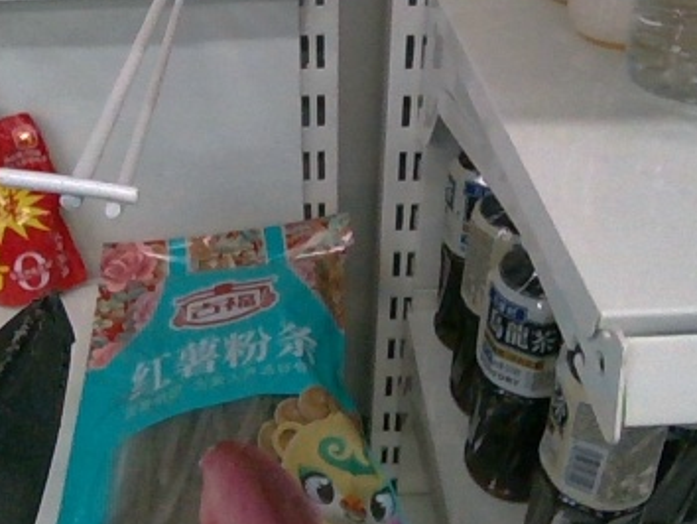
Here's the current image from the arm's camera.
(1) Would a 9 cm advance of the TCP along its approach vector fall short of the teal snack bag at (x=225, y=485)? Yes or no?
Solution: Yes
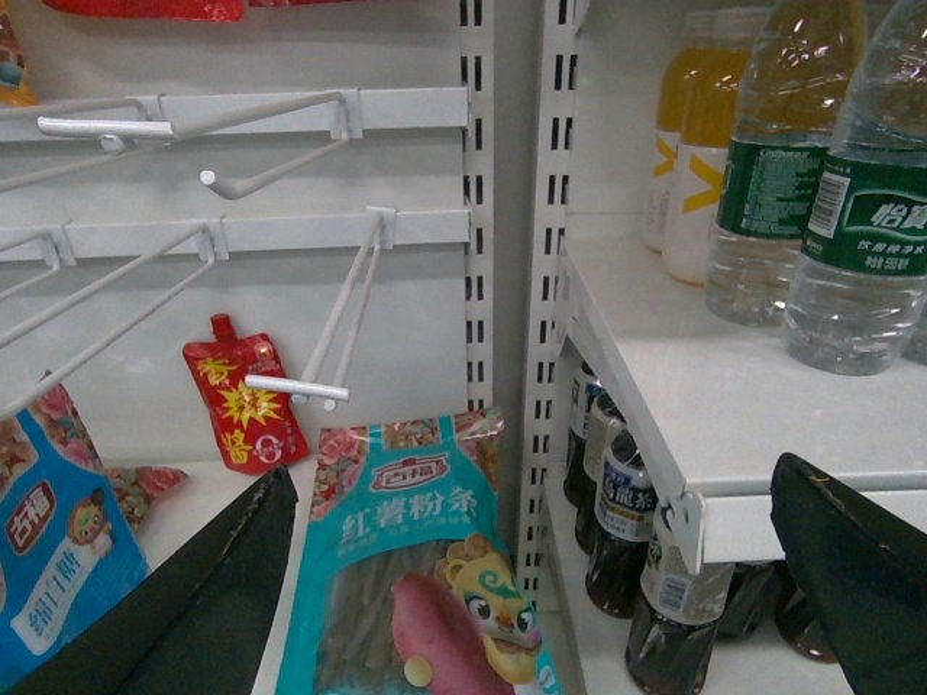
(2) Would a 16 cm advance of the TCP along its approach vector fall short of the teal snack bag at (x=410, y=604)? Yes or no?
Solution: Yes
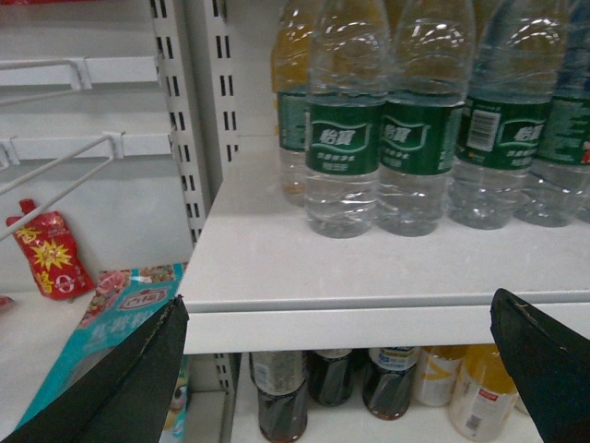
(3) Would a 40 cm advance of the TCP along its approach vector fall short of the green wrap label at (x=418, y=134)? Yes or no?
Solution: No
